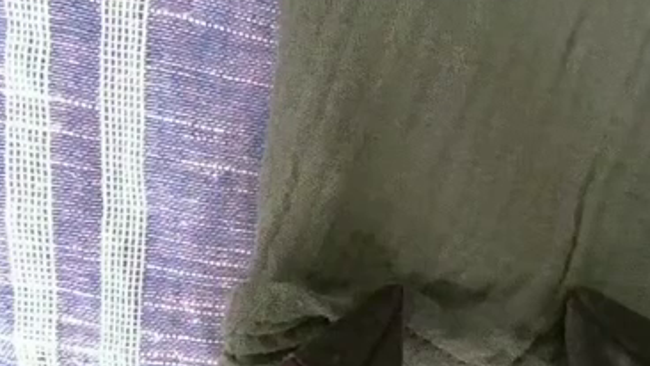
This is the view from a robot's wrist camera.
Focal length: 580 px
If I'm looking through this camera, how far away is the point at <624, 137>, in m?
0.107 metres or so.
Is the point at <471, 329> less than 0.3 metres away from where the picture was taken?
yes
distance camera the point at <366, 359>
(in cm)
The camera is 7.3 centimetres from the point at <366, 359>.
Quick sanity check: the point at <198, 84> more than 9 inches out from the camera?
no
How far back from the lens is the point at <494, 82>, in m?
Roughly 0.106 metres from the viewpoint.
